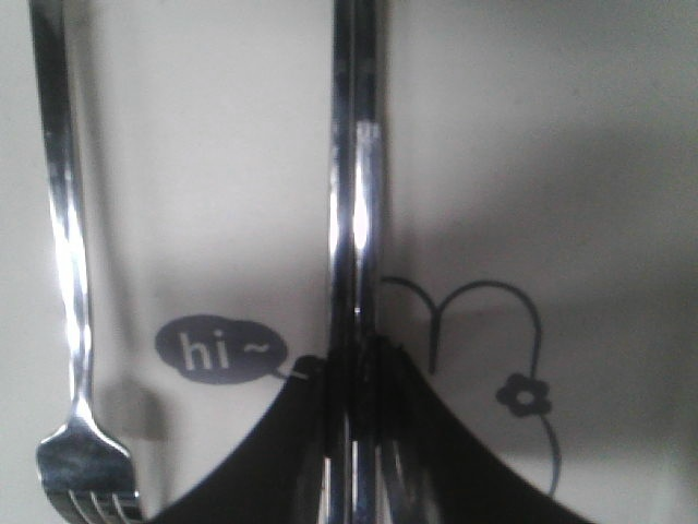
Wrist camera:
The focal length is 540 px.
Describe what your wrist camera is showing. A metal fork lies to the left of two shiny metal sticks on a pale surface printed with a speech bubble and a line drawing with a flower, with blurry dark shapes at the bottom.
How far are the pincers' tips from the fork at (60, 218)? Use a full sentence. From the fingertips, the distance to the fork at (60, 218) comes to 7.7 cm.
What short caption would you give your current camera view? Shiny cutlery on a cartoon-printed surface
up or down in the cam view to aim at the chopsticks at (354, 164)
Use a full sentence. In the camera picture, the jaws need to travel toward the chopsticks at (354, 164) by going up.
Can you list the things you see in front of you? A fork, two metal sticks, a printed pale surface
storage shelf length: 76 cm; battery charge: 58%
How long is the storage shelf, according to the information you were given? 76 cm
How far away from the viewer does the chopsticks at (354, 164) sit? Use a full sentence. The chopsticks at (354, 164) have a depth from the camera of 11.1 cm.
